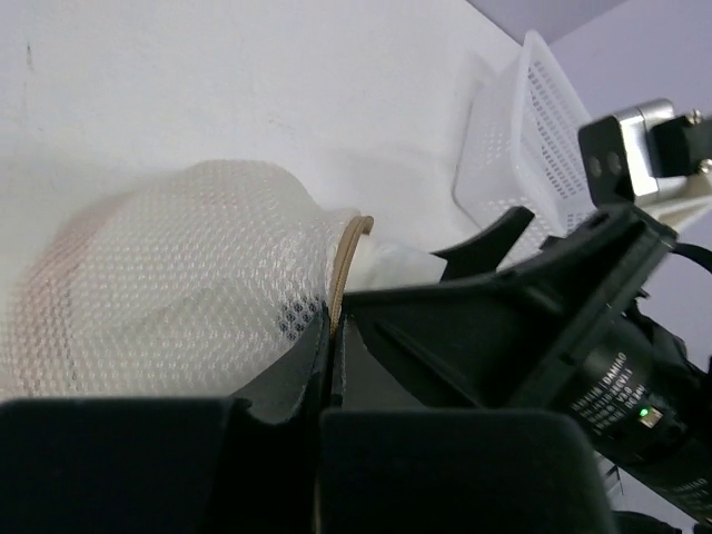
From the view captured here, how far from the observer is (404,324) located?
0.498ft

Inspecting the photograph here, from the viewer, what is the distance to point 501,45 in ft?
2.37

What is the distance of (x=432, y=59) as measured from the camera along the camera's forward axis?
559mm

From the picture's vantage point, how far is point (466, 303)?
14.6 cm

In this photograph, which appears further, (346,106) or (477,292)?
(346,106)

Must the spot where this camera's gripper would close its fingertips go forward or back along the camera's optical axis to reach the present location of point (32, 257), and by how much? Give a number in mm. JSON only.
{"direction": "forward", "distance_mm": 83}

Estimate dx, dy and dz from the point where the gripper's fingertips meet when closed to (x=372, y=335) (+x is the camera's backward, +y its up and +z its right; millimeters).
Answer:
(-4, -5, 12)

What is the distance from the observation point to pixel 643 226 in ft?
0.43

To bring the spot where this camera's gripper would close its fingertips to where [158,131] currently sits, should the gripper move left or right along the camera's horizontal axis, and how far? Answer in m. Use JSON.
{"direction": "left", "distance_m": 0.127}

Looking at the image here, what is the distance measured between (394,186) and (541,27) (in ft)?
1.76

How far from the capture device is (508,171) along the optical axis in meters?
0.44

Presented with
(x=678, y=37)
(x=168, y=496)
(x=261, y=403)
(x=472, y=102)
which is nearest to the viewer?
(x=168, y=496)

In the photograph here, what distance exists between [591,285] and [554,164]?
638 mm

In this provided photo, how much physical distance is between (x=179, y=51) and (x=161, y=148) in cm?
8.1

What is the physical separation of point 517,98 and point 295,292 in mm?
411

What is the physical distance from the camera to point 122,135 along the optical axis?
27.7 centimetres

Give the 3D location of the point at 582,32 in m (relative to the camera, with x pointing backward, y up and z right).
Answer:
(-0.767, 0.422, 0.406)

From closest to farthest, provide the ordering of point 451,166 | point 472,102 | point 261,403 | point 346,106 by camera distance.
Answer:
point 261,403
point 346,106
point 451,166
point 472,102

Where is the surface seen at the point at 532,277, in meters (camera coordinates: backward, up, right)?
(-0.140, -0.002, 0.057)

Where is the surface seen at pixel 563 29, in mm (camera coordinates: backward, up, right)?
(-769, 429, 373)

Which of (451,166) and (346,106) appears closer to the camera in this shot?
(346,106)

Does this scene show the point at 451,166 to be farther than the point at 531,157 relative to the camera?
No

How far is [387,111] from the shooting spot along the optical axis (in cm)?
47.2

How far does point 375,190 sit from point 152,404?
0.41m

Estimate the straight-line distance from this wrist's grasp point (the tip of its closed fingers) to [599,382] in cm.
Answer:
10.3

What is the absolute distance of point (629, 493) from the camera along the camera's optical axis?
706mm
